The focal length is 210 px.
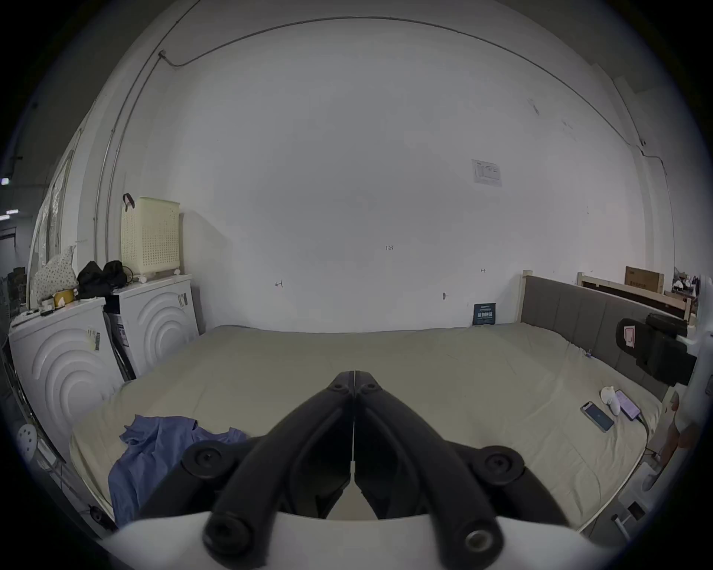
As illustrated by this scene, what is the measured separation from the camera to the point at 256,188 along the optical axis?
1082mm

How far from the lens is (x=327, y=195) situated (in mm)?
1097

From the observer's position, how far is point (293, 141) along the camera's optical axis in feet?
3.388

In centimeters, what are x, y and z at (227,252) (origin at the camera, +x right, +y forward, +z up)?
(-81.2, 114.6, 21.1)

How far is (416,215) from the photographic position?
3.666 feet

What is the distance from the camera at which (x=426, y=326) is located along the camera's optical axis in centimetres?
122.0

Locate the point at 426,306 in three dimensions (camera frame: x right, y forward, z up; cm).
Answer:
(41.3, 120.1, -12.2)

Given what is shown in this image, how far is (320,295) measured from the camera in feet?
3.897

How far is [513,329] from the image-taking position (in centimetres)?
99.5

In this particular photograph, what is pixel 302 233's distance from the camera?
113.2 cm

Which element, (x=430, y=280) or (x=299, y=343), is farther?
(x=430, y=280)

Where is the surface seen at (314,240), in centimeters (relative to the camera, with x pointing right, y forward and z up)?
(-23.6, 113.9, 25.2)

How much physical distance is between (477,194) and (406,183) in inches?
18.48

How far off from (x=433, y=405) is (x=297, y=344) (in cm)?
68.5

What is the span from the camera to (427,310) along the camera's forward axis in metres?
1.205

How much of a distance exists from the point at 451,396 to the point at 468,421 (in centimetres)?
12.1

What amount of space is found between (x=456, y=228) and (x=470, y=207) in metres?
0.171

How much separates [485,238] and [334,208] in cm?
93.9

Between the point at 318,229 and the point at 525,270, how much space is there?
136.7cm
